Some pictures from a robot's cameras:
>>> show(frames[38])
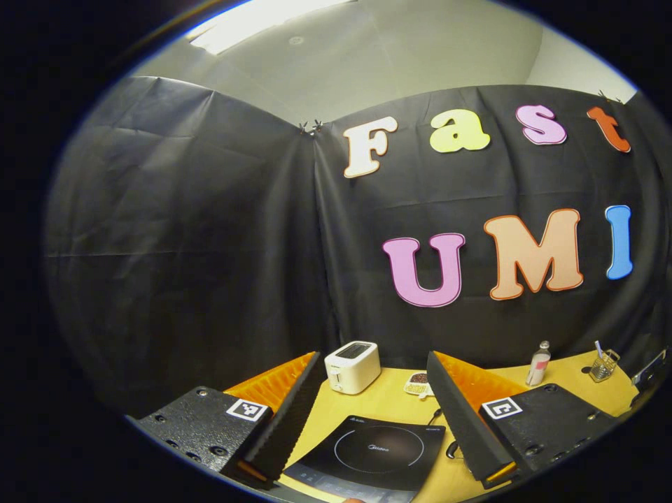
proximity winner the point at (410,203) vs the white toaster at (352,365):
the white toaster at (352,365)
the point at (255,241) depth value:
70 cm
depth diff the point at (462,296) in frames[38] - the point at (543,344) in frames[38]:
27 cm
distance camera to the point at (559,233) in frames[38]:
42 cm
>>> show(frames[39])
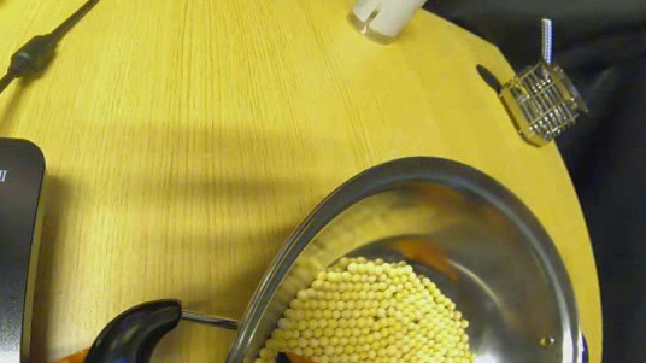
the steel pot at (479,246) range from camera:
23 cm
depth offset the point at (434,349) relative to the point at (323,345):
3 cm
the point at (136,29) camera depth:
25 cm
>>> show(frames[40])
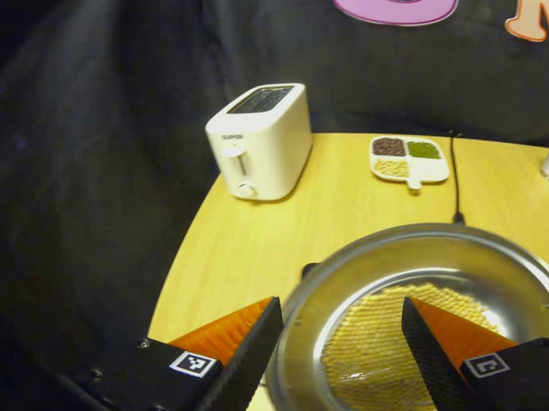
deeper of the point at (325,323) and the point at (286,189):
the point at (286,189)
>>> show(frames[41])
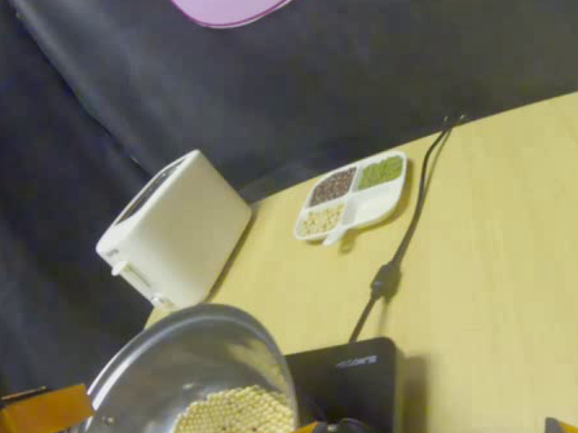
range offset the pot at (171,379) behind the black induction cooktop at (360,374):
10 cm
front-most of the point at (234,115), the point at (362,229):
the point at (362,229)
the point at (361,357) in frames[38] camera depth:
66 cm
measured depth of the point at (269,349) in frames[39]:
16 cm
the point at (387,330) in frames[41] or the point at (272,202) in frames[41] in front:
the point at (387,330) in frames[41]
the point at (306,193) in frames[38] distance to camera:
94 cm
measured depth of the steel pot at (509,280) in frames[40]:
15 cm
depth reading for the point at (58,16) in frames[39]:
22 cm
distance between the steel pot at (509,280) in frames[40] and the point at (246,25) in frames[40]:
69 cm
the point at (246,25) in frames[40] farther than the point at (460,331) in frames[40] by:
36 cm
